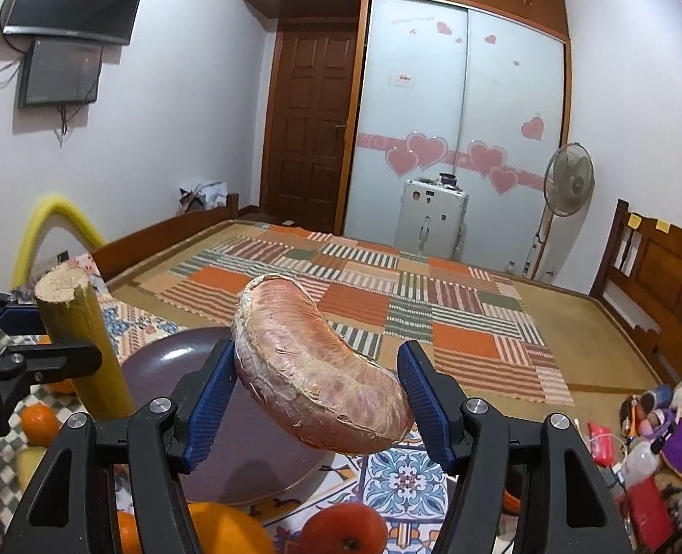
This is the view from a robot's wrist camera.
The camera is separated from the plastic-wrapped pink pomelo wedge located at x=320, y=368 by 4 inches.
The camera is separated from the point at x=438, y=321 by 31 inches.
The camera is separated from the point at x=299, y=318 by 5 inches.
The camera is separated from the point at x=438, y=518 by 6 inches.
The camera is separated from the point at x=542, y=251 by 67 inches.
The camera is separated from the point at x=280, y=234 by 50 inches.
